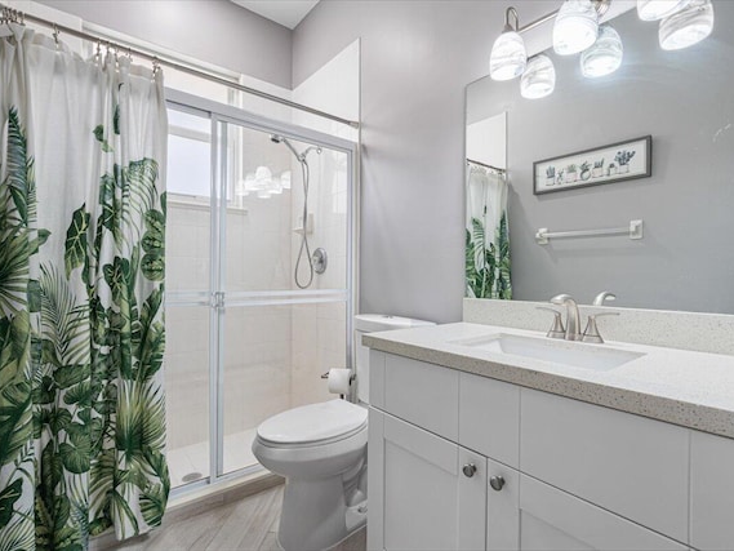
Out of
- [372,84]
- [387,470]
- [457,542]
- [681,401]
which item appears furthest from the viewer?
[372,84]

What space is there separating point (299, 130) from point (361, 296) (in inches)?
39.4

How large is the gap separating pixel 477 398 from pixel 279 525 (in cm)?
123

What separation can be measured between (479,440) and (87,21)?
279cm

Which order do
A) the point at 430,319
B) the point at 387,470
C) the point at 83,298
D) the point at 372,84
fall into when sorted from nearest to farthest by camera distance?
the point at 387,470, the point at 83,298, the point at 430,319, the point at 372,84

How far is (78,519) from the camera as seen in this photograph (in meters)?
1.40

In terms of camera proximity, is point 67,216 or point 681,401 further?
point 67,216

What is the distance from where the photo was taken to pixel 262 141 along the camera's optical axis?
6.66ft

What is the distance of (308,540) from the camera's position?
60.0 inches

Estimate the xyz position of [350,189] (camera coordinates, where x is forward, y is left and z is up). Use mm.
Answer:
(2324, 101, 527)

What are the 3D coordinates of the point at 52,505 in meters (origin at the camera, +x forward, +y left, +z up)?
(1.38, 1.14, -0.83)

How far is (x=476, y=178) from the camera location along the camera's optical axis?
162 centimetres

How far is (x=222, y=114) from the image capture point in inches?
72.5

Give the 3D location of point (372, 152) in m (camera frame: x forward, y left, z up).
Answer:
(2.23, -0.03, 0.72)

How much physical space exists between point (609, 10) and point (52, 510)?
257 cm

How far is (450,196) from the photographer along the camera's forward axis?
176 cm

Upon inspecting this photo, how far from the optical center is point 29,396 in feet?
4.22

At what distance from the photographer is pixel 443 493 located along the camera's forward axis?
1.02m

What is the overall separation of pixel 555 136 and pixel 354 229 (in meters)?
1.23

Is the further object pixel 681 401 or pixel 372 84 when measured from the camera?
pixel 372 84

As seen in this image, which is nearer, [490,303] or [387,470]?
[387,470]

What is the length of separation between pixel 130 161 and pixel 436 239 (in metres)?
1.35

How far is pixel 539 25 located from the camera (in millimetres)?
1391
